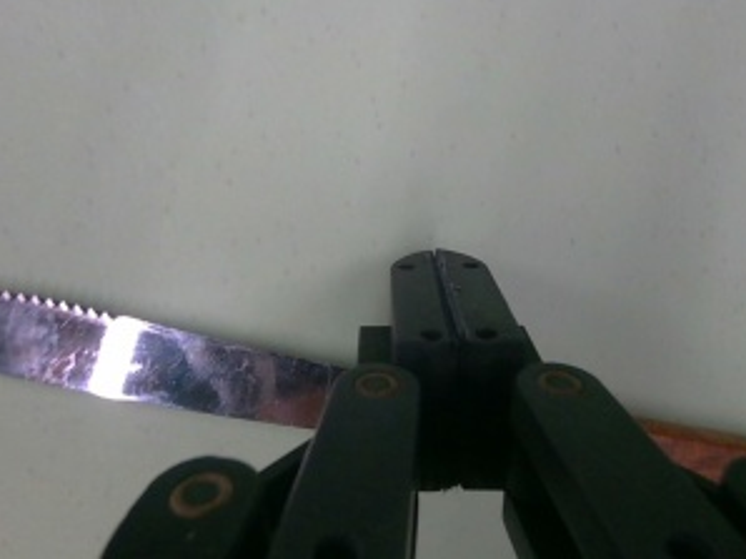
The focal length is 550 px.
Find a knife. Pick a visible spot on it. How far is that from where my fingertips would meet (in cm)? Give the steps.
Where the fingertips would meet: pixel (437, 294), depth ≈ 11.4 cm
Knife: pixel (33, 339), depth ≈ 10.5 cm
Ahead = object depth - fingertip depth = 10.5 - 11.4 = -0.9 cm
Right of the fingertips ≈ -7.9 cm
Down from the fingertips ≈ 0.8 cm
Distance = sqrt(ahead^2 + right^2 + down^2) = sqrt((-0.9)^2 + (-7.9)^2 + 0.8^2) = 8.0 cm
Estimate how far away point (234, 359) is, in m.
0.113
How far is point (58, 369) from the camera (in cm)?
10.7
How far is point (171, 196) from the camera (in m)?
0.126
